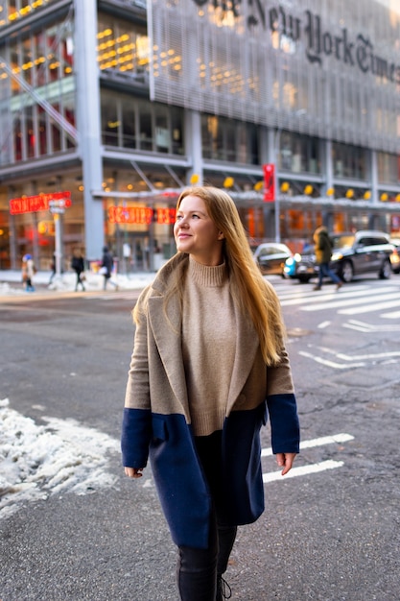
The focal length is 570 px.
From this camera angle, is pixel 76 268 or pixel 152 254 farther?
pixel 152 254

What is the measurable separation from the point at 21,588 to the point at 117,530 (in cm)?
68

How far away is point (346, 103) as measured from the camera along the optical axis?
4797 cm

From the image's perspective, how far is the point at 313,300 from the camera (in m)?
15.1

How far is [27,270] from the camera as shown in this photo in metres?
24.2

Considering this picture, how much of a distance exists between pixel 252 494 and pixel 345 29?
5182 cm

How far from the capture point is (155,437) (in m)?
2.24

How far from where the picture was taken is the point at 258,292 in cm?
229

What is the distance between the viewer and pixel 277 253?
2506 cm

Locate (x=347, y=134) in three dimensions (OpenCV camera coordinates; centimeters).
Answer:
(1251, -1401, 4816)

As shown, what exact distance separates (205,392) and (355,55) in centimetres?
5257

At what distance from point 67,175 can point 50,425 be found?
103ft

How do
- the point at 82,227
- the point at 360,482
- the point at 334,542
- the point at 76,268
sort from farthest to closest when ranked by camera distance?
the point at 82,227, the point at 76,268, the point at 360,482, the point at 334,542

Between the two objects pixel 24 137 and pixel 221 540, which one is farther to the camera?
pixel 24 137

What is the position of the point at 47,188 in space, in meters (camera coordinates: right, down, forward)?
(-9.74, -7.14, 36.31)

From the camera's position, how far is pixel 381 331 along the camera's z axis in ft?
33.9

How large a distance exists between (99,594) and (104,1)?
34931 mm

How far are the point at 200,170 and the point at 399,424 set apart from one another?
33703 millimetres

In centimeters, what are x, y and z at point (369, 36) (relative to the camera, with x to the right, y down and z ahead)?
(1496, -2320, 5009)

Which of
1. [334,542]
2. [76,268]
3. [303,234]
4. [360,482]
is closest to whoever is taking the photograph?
[334,542]

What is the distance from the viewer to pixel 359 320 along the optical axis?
11.7m

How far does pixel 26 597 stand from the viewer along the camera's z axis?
2672mm

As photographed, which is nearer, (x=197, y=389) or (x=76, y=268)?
(x=197, y=389)
